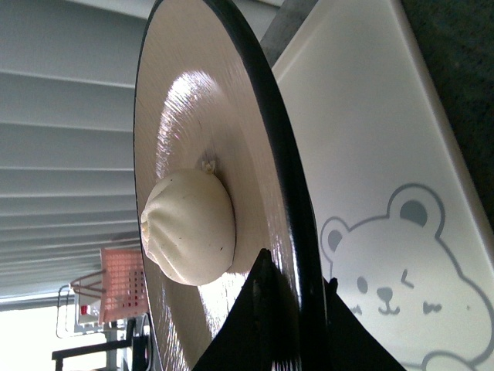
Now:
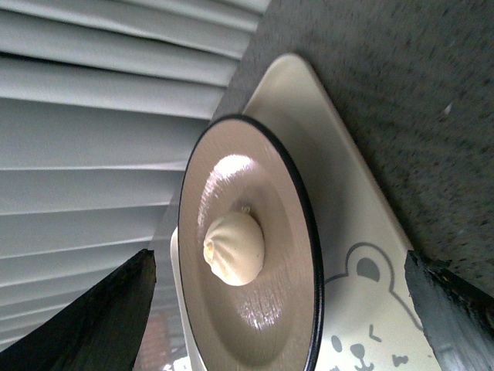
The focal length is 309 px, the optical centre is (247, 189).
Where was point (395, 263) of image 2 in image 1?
[449, 206]
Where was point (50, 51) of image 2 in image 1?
out of view
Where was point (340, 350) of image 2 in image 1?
[364, 291]
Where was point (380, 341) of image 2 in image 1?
[413, 287]
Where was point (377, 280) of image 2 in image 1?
[422, 224]
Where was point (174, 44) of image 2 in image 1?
out of view
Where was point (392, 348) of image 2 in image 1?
[425, 296]
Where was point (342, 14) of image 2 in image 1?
out of view
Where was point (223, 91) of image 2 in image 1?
[275, 11]
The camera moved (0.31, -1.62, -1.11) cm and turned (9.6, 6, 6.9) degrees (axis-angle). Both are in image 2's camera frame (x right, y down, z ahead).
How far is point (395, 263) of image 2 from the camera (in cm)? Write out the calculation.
In image 1: (449, 206)
Lens distortion: small
Without the rotation = (449, 206) rotated by (-9.6, -6, -6.9) degrees = (412, 234)
Shift in y = 234 − 263 = -29 px
Pixels from centre = 234 − 189 = 45 px
Depth = (focal length × move down − pixels from centre × move ahead) ÷ shift = (309 × (-1.62) − 45 × (-1.11)) ÷ (-29) = (-500.58 − (-49.95)) ÷ (-29) = -450.63 ÷ (-29) = 15.5 cm
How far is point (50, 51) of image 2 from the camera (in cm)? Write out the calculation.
In image 1: out of view, so can't triangulate
Depth ≈ 25.0 cm
